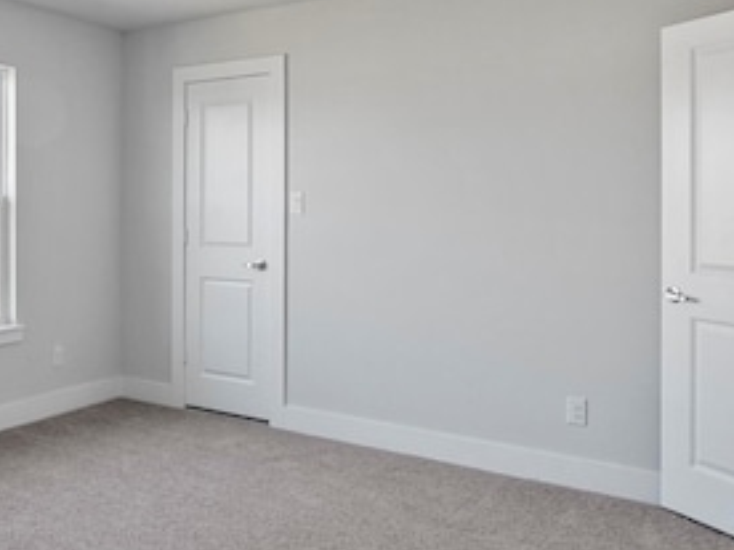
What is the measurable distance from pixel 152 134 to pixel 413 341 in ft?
6.96

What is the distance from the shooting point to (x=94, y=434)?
446 cm

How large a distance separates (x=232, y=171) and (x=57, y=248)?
1162mm

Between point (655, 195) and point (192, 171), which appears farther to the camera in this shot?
point (192, 171)

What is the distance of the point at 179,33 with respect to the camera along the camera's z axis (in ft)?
16.4

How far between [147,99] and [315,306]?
1762mm

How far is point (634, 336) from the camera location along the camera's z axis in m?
4.02

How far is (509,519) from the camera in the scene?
368 centimetres

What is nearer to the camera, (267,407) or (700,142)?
(700,142)

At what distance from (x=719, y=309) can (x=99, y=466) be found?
2.77m

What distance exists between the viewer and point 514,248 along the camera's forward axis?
422cm

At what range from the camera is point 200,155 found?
16.4 feet

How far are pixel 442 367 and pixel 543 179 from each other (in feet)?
3.49

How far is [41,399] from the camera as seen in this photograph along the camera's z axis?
4.68 metres

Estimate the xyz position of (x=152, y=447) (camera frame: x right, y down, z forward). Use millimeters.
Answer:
(-1125, 897, 4303)

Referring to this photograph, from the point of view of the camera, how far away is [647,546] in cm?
350

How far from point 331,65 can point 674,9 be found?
1674 millimetres

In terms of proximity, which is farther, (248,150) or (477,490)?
(248,150)

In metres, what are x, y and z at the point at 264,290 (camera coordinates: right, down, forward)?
(-0.61, 0.09, 4.85)

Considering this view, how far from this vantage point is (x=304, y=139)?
4.67m

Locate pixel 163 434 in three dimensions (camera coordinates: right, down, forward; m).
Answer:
(-1.13, 0.87, 4.55)
